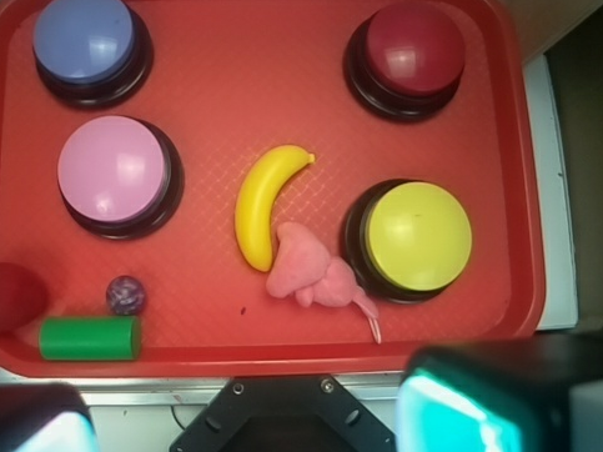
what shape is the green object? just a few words a short cylinder
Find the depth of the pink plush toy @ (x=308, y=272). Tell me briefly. Along the camera's viewing axis, the pink plush toy @ (x=308, y=272) is 258 millimetres out.
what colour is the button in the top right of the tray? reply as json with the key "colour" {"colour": "red"}
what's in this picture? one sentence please a tray seen from above holding four big push buttons, a toy banana, a soft plush toy and a few other small objects, with parts of a gripper at the bottom edge.
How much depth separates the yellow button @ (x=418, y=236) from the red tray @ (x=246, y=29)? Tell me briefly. Depth-wise, the red tray @ (x=246, y=29) exceeds the yellow button @ (x=418, y=236) by 49 millimetres.
